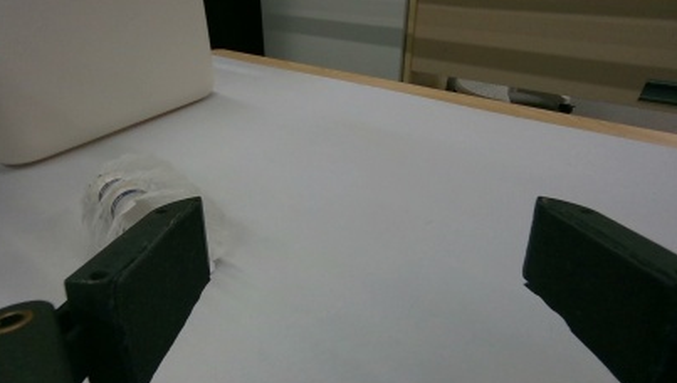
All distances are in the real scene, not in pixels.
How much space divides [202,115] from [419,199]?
27.1cm

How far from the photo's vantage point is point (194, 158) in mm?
329

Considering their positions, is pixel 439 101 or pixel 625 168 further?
pixel 439 101

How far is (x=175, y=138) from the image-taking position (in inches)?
14.28

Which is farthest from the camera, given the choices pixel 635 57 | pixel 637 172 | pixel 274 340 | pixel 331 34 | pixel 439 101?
pixel 331 34

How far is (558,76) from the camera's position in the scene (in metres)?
1.265

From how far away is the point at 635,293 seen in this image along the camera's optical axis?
0.063m

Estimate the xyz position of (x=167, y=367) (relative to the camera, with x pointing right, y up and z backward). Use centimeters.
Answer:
(-8.0, -8.2, -16.8)

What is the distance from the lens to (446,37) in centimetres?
140.2

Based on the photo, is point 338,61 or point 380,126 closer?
point 380,126

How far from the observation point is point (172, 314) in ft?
0.247

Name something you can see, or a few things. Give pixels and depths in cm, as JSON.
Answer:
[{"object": "shuttlecock", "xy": [118, 194], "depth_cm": 20.1}]

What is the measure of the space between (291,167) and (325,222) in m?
0.082

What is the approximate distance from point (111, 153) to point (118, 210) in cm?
17.5

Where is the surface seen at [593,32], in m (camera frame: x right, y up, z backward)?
(0.804, 0.501, -1.149)

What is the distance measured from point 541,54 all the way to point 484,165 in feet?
3.916

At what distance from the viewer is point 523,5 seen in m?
1.215

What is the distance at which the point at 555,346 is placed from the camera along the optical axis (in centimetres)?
17.6
